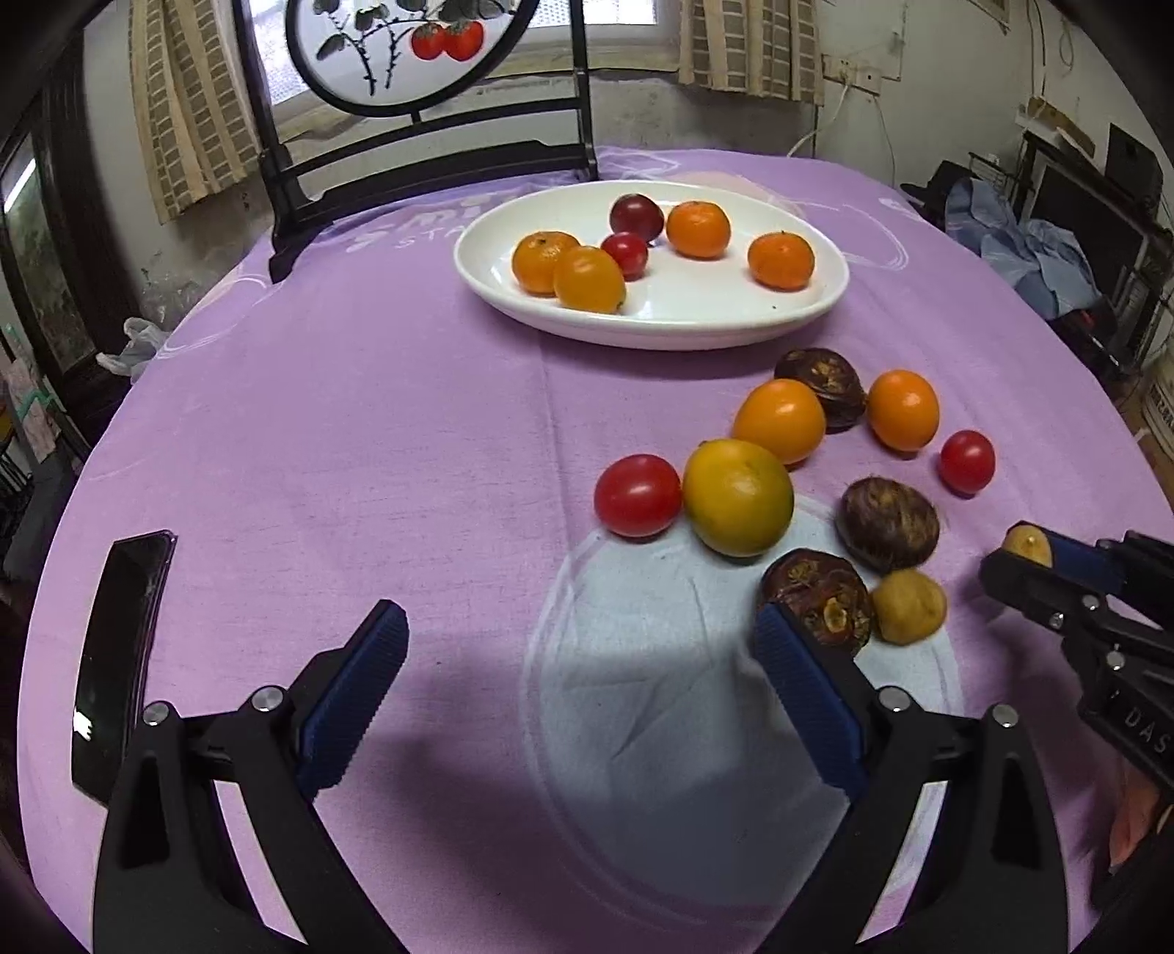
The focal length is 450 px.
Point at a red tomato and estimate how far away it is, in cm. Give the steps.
Location: (637, 492)
Endpoints: (594, 496), (681, 496)
Span in pixels = 681 - 594 = 87 px
True span ≈ 2.9 cm
Depth = focal length × true span / span in pixels = 450 × 2.9 / 87 = 15.0 cm
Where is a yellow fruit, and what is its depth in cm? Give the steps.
Location: (739, 494)
Endpoints: (738, 440), (738, 557)
Span in pixels = 557 - 440 = 117 px
True span ≈ 3.8 cm
Depth = focal length × true span / span in pixels = 450 × 3.8 / 117 = 14.6 cm
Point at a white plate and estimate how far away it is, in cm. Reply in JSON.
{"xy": [687, 306], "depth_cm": 23.8}
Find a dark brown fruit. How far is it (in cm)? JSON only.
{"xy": [821, 369], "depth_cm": 17.9}
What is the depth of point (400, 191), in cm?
38.2
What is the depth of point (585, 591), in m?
0.149
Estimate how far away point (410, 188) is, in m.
0.382
